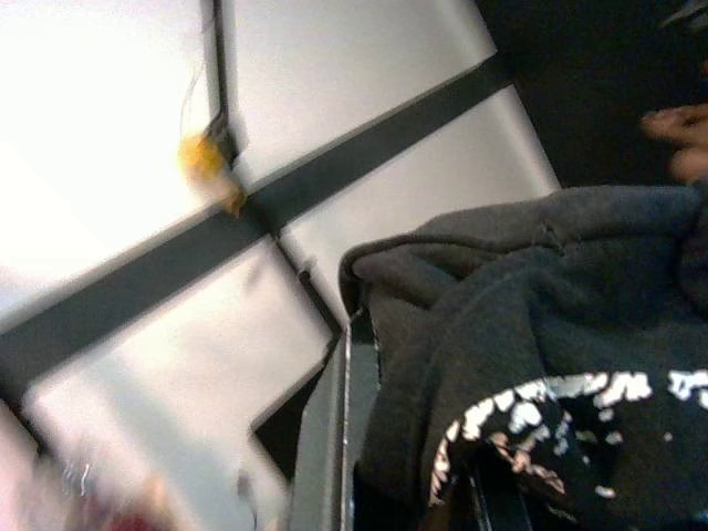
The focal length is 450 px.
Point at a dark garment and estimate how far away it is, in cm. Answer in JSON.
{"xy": [542, 326], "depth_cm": 6.4}
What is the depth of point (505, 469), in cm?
6.1
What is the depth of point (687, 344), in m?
0.063
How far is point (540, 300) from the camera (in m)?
0.065
